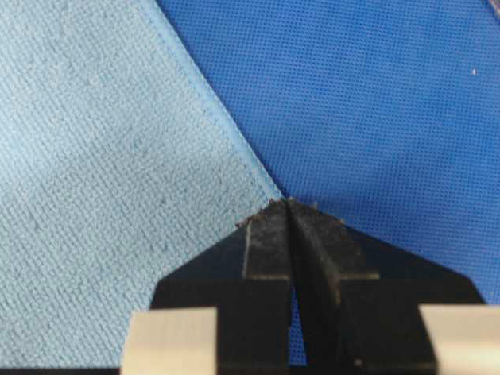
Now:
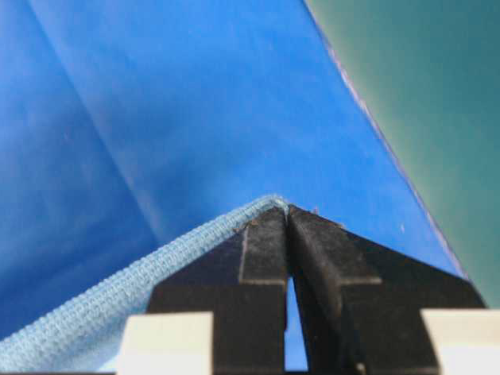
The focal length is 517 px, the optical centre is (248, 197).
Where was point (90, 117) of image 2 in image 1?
out of view
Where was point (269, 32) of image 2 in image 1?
out of view
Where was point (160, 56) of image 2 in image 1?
out of view
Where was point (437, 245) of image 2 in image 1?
out of view
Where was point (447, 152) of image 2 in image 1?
out of view
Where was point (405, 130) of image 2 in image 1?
out of view
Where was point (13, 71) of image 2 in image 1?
out of view
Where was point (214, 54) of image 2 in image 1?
out of view
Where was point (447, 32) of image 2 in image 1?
out of view
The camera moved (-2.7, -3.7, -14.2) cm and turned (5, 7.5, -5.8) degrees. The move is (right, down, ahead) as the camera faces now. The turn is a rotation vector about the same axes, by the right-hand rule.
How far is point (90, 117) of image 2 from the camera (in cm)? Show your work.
Same point in image 1: out of view, so can't triangulate
Estimated depth: about 31.7 cm
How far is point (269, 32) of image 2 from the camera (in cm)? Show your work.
Same point in image 1: out of view, so can't triangulate
Estimated depth: about 35.8 cm
